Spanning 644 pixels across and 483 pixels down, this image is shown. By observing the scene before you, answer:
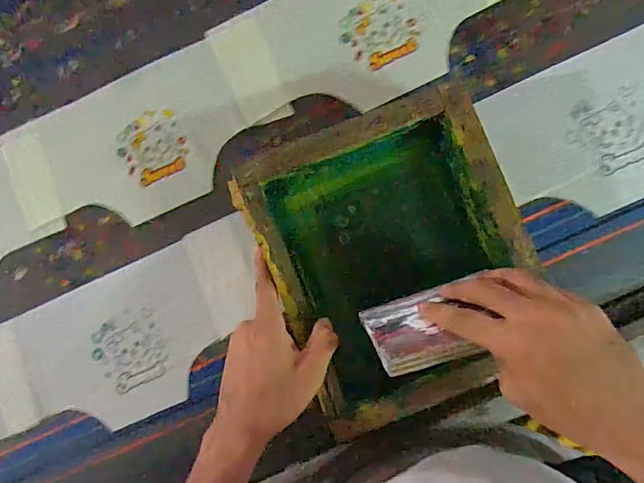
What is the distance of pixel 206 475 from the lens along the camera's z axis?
0.363 m

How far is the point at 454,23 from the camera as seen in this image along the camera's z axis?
49.6cm

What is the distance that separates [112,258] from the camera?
0.485m

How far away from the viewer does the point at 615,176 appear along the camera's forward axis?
1.540 feet

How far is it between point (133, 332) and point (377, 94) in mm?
360

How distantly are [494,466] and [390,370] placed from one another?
13.2cm

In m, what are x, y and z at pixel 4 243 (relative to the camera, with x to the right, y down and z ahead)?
(-0.357, 0.002, 0.487)

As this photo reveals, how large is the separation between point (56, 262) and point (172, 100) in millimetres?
221

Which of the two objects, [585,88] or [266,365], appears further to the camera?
[585,88]

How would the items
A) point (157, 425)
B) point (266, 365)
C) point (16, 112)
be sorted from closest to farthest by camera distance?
point (266, 365) → point (157, 425) → point (16, 112)

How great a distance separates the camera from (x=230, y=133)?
491 mm

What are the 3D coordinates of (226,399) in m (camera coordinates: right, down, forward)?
(-0.083, 0.135, 0.387)

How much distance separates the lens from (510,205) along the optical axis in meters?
0.424

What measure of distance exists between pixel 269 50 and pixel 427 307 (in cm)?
31.8

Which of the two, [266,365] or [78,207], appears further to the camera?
[78,207]

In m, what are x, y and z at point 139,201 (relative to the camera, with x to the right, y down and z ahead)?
(-0.201, -0.044, 0.490)

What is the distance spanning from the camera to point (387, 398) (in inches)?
16.23

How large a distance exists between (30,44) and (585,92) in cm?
61.4

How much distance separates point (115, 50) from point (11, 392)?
16.01 inches

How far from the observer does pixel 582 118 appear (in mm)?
477

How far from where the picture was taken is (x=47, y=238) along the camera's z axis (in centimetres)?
48.6

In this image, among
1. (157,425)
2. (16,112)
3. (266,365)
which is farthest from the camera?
(16,112)
